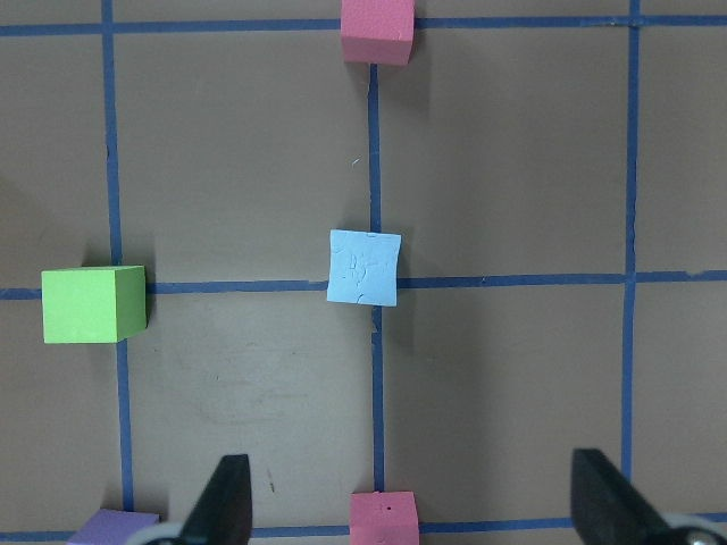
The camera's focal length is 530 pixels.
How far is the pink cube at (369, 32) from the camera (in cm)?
44.0
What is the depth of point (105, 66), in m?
0.48
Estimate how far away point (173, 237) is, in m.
0.49
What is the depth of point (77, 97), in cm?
48.1
